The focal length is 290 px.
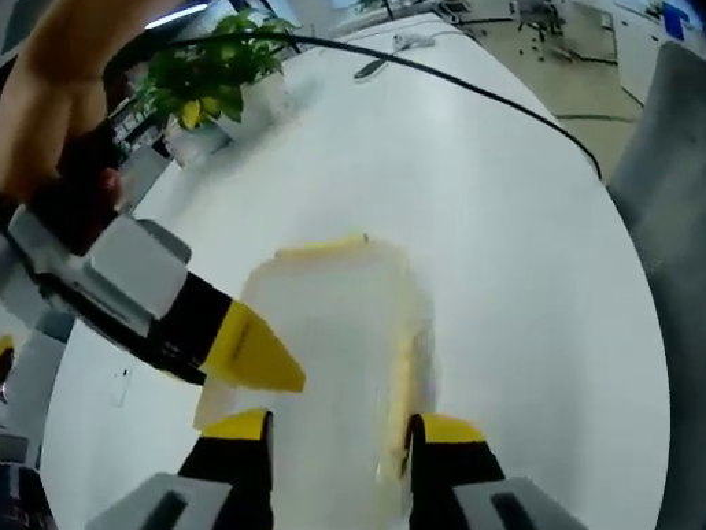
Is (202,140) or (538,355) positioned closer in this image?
(538,355)

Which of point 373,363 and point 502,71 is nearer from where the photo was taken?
point 373,363

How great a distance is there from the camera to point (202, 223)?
43.9cm

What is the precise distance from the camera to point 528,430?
0.124 meters

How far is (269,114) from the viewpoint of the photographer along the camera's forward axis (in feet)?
1.855

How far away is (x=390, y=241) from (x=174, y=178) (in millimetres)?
842

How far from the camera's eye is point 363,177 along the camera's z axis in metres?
0.322

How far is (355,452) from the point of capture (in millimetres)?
154

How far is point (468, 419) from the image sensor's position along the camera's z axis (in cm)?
14.4

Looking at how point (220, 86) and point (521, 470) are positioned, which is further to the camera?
point (220, 86)

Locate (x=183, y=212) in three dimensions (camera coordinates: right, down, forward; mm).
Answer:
(-353, -113, 523)

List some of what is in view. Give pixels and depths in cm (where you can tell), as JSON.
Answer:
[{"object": "white table", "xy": [513, 243], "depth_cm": 19.9}, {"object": "black cable", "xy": [450, 77]}, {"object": "potted plant", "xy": [211, 63], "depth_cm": 42.6}, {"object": "clear plastic container", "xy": [328, 338]}]

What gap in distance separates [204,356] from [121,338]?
0.212 feet

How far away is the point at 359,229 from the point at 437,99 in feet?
0.917

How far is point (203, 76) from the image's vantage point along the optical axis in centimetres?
43.2

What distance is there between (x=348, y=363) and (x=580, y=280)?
0.179 metres

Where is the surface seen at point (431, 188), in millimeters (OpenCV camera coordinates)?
(76, -75, 269)

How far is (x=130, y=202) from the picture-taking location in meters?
2.009
